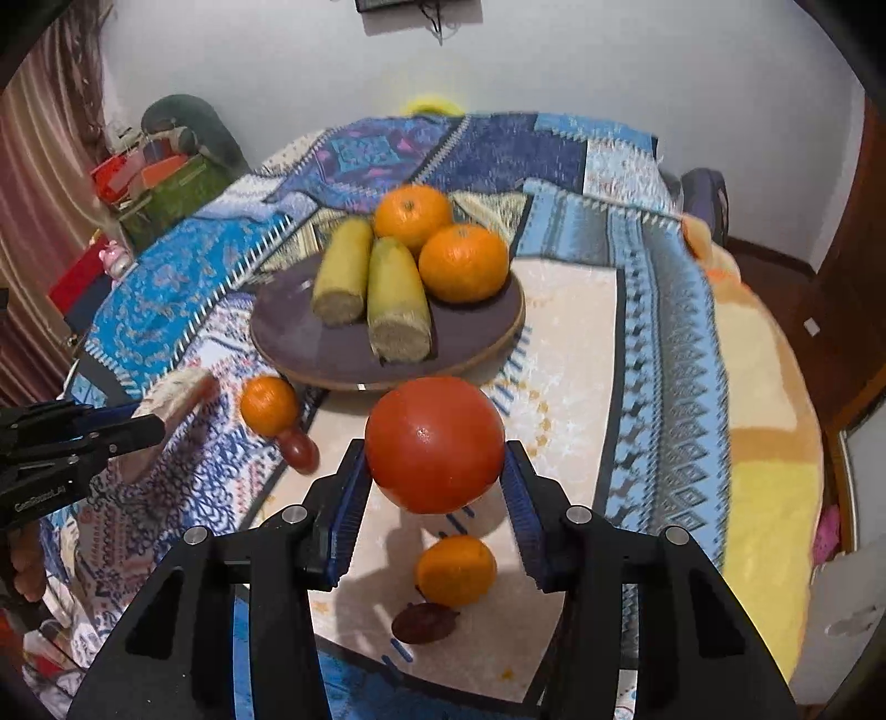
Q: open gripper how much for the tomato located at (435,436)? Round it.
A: About 5 cm.
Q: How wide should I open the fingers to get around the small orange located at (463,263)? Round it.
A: About 6 cm.
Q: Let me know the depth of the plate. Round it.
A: About 21 cm.
